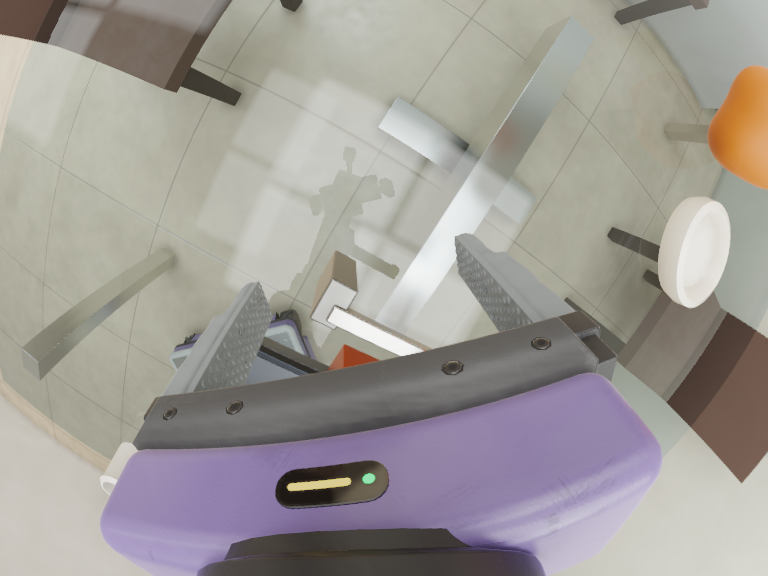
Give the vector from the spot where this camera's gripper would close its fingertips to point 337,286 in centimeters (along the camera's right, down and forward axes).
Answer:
(-2.2, 0.5, 7.0)

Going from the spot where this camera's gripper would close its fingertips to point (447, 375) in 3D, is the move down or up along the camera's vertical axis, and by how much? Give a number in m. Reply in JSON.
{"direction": "down", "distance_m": 0.024}

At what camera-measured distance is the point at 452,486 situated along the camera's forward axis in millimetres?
43

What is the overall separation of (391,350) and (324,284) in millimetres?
78

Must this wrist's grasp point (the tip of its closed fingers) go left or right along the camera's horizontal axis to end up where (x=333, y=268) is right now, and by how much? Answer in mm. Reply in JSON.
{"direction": "left", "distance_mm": 28}

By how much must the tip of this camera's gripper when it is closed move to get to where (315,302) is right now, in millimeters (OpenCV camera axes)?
(-42, 18, 85)

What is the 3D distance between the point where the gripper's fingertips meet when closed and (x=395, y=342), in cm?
10.5

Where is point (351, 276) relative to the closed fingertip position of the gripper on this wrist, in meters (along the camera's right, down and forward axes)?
(-0.013, -0.004, 0.095)

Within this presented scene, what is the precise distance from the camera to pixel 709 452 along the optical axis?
79.4 cm

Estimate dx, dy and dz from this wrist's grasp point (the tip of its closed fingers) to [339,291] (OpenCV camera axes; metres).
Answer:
(-0.020, 0.009, 0.071)

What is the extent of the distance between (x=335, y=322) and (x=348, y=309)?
1.5 centimetres

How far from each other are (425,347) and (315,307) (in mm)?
100

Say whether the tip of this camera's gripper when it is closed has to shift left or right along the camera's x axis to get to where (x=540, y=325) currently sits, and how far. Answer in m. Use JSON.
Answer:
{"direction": "right", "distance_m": 0.051}

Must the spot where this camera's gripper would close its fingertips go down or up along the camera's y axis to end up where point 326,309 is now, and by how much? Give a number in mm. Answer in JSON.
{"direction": "down", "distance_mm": 23}

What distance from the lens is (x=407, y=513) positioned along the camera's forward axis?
4.0 centimetres

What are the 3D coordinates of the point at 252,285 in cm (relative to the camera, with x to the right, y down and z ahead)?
(-7.3, -0.1, 17.6)

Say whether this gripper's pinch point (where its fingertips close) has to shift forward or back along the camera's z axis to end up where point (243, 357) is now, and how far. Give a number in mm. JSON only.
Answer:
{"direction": "back", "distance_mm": 46}

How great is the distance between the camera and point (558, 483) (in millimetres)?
38

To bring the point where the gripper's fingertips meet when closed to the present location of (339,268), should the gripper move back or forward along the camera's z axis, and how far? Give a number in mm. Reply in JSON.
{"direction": "forward", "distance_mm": 95}

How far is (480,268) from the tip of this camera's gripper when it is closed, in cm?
7.1
